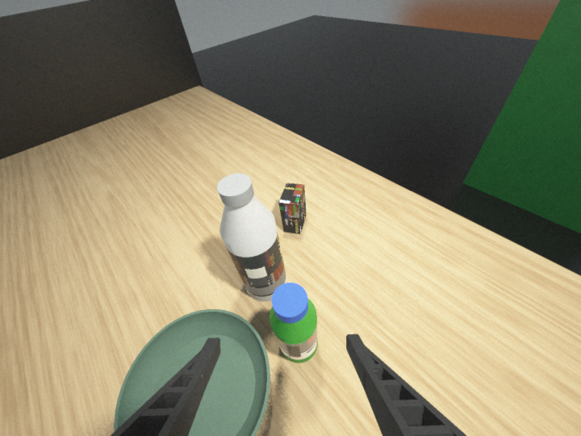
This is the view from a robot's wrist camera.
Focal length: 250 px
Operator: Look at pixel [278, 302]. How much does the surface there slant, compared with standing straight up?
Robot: ~90 degrees.
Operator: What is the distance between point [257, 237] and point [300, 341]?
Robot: ~0.10 m.
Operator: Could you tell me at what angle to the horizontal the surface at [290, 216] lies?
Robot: ~90 degrees.
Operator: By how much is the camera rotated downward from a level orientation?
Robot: ~48 degrees.
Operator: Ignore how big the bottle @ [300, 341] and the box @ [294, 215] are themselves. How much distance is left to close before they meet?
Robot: ~0.14 m.
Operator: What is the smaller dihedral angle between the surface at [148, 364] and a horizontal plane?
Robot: ~58 degrees.
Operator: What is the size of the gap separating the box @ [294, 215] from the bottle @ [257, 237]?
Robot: ~0.06 m.
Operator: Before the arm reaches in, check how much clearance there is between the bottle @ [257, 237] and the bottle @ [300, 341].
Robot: ~0.04 m.
